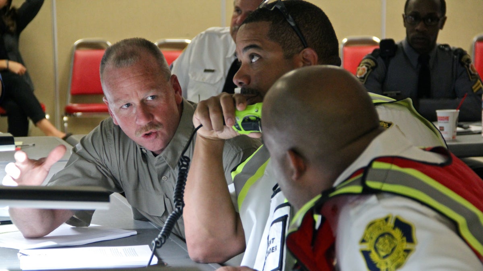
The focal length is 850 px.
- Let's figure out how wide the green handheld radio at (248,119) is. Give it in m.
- roughly 0.06 m
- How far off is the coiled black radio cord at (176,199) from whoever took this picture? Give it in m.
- roughly 1.82 m
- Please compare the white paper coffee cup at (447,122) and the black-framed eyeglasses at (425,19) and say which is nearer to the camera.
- the white paper coffee cup
